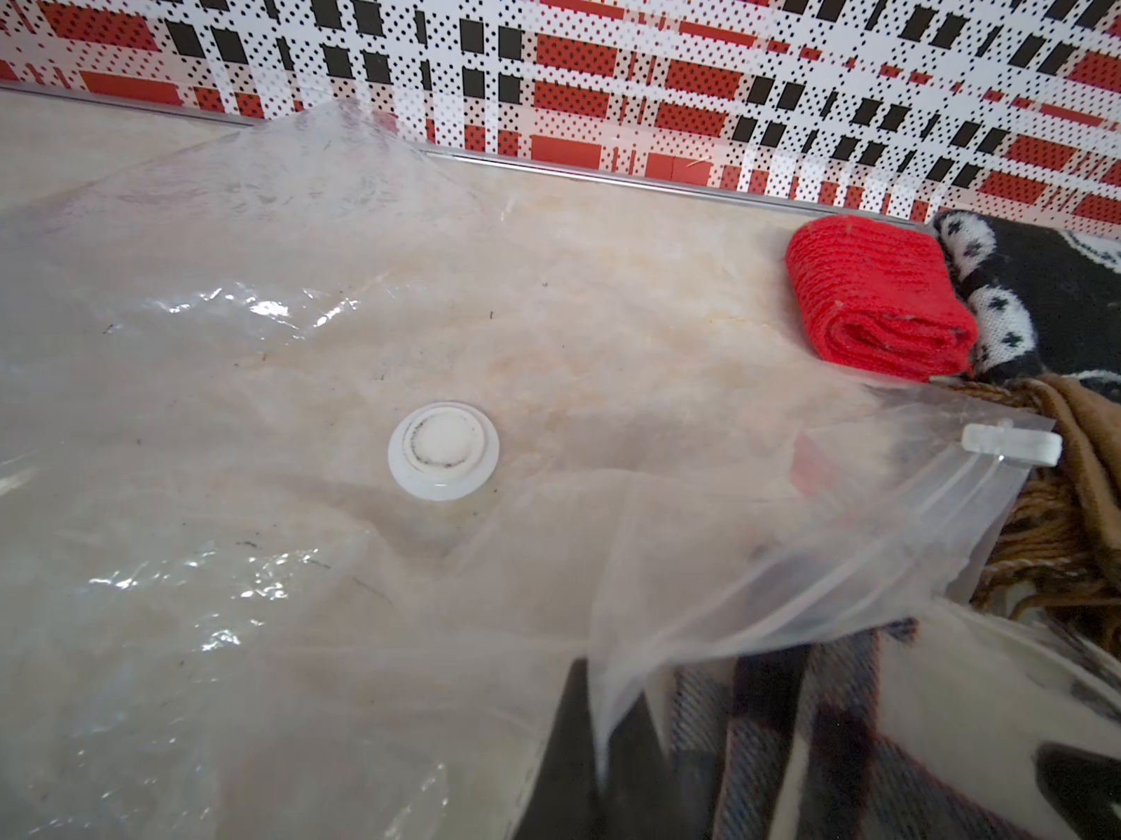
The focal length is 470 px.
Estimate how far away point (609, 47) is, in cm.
39.8
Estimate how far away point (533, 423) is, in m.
0.270
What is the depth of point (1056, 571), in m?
0.260
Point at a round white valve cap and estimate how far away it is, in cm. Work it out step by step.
Location: (444, 442)
Endpoints: (388, 451), (498, 451)
Size in the image = 498 - 388 = 110 px
Physical size ≈ 5.6 cm
Distance from the camera = focal length * physical size / size in the image = 470 * 5.6 / 110 = 23.9 cm
